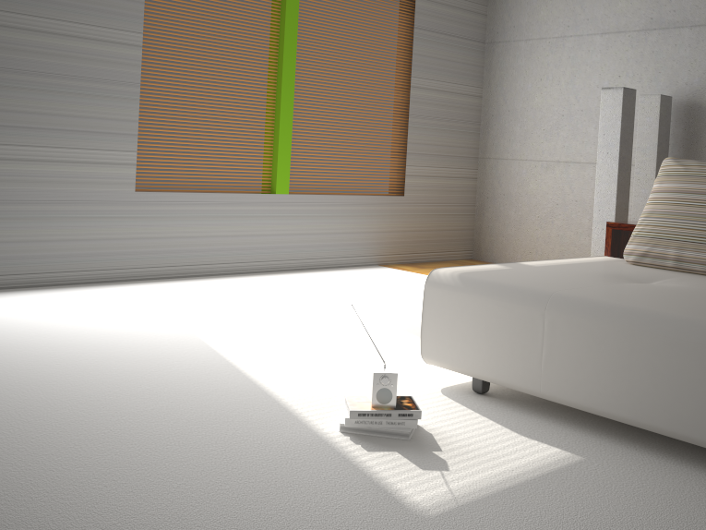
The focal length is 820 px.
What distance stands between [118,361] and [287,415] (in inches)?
42.9

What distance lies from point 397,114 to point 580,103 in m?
1.76

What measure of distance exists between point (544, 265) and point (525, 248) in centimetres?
416

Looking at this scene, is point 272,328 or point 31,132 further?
point 31,132

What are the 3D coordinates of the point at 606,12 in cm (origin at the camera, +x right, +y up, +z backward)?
(237, 235, -732)

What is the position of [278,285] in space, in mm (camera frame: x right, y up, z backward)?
(-568, -153, -6325)

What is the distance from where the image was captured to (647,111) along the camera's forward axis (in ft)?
22.0

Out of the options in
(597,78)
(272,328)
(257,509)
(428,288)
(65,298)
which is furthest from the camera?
(597,78)

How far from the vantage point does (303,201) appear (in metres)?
7.13

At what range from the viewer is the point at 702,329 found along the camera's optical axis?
278cm

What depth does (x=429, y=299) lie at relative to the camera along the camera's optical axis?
146 inches

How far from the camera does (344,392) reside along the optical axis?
3576mm

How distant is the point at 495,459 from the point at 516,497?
1.03ft

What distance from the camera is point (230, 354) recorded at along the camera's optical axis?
415cm

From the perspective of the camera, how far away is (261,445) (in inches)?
114

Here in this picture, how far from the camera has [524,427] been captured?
10.6ft

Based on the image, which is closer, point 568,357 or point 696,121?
point 568,357

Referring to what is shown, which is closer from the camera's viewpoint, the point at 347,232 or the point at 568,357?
the point at 568,357

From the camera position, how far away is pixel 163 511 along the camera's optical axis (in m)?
2.37

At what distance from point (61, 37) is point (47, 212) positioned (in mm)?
1207

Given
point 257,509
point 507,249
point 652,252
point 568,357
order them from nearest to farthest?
1. point 257,509
2. point 568,357
3. point 652,252
4. point 507,249

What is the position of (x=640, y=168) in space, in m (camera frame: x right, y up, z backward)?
(2.44, 0.81, -6.79)

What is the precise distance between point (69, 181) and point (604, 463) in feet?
14.0
